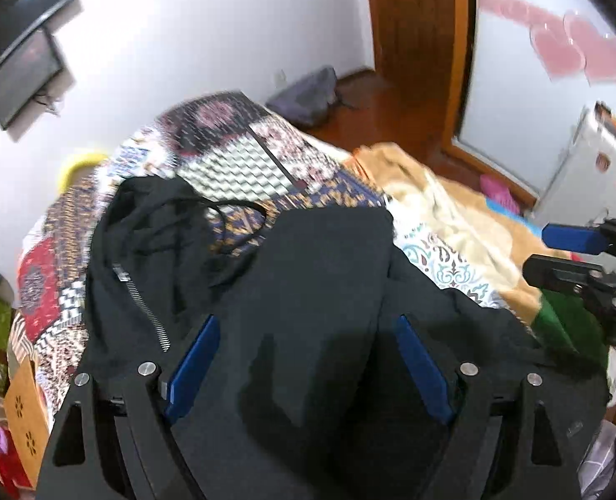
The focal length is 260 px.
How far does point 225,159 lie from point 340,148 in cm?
87.4

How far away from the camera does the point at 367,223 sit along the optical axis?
230 millimetres

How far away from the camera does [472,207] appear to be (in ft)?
0.878

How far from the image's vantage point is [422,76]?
1331 mm

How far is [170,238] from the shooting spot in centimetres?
27.1

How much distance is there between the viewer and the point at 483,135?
0.829 m

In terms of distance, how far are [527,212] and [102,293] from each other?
1.322 meters

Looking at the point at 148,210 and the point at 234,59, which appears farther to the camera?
the point at 234,59

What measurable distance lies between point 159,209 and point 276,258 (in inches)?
7.16

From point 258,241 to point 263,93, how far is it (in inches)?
54.01

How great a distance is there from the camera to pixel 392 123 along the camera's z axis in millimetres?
1266

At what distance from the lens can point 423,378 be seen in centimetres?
7.7

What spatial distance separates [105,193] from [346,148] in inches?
41.90

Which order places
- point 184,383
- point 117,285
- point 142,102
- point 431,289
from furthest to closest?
1. point 142,102
2. point 117,285
3. point 431,289
4. point 184,383

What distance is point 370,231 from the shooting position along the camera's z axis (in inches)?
8.73

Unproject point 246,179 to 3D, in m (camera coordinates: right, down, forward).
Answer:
(-0.102, -0.118, 0.406)

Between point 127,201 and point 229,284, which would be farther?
point 127,201

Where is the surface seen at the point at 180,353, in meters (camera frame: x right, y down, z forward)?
(-0.046, 0.037, 0.078)

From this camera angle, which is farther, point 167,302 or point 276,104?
point 276,104

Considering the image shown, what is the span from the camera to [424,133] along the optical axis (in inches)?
46.40

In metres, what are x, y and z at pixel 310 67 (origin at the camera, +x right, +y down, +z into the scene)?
(0.013, -1.192, 1.363)

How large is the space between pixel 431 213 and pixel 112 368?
0.389m

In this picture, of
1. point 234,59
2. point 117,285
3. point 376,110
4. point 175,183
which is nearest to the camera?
point 117,285
